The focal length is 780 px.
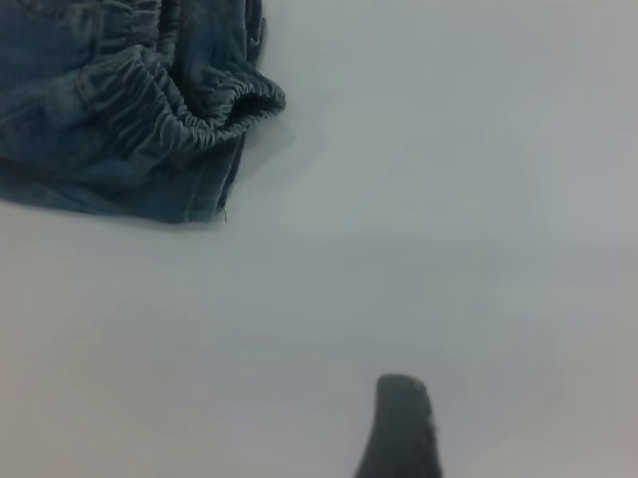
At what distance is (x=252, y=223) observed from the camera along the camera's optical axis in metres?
0.486

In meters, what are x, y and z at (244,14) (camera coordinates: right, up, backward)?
(-0.047, 0.141, -0.486)

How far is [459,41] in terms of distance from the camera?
0.570 meters

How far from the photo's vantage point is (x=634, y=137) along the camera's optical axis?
522 millimetres

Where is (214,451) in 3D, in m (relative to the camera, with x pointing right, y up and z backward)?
(-0.055, -0.112, -0.414)

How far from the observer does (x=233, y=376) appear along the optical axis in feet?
1.427

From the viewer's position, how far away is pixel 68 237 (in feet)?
1.593

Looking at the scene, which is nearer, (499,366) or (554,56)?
(499,366)

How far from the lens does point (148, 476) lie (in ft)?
1.341

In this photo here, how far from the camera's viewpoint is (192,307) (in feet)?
1.501

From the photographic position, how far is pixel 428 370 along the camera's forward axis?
0.435 m

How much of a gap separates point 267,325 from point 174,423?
7.5 centimetres

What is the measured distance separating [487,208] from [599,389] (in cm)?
12.7

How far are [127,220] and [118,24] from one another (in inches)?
4.69

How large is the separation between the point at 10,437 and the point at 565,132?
0.389 metres

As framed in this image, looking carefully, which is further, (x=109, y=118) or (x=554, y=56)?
(x=554, y=56)

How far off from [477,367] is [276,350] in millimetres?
112

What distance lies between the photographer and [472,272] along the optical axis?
467 mm

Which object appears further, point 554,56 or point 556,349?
point 554,56

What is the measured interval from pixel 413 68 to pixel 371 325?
8.10 inches

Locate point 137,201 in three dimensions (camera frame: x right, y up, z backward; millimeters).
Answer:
(-108, 23, -463)
